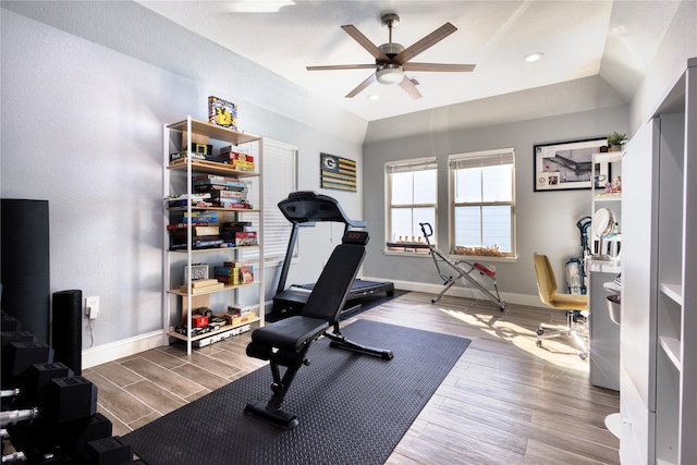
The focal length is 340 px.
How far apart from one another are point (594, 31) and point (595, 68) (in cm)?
100

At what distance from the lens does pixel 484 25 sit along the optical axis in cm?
302

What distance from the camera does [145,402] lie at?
88.9 inches

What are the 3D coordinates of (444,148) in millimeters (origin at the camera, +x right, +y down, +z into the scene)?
(1602, -1394, 5621)

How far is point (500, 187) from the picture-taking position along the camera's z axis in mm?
5227

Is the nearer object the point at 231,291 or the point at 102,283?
the point at 102,283

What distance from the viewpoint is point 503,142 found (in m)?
5.11

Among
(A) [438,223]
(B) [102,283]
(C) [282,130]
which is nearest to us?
(B) [102,283]

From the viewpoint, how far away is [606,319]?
2.53m

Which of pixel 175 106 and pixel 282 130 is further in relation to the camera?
pixel 282 130

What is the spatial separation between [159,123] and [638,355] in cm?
385

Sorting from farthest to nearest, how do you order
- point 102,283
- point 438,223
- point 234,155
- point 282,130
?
1. point 438,223
2. point 282,130
3. point 234,155
4. point 102,283

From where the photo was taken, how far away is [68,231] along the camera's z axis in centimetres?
268

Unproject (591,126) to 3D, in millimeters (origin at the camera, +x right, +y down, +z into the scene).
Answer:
(3237, -1405, 4496)

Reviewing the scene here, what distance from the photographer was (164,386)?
8.15 feet

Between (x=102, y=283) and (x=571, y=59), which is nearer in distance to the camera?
(x=102, y=283)

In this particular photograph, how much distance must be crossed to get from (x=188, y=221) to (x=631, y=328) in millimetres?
3120

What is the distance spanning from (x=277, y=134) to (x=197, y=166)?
5.52 feet

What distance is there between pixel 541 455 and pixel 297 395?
1479 millimetres

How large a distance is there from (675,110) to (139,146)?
3.62 meters

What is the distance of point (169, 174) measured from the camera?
11.0 feet

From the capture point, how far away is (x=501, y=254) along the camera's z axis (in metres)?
5.19

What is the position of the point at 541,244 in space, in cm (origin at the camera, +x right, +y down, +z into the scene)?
(277, 17, 484)
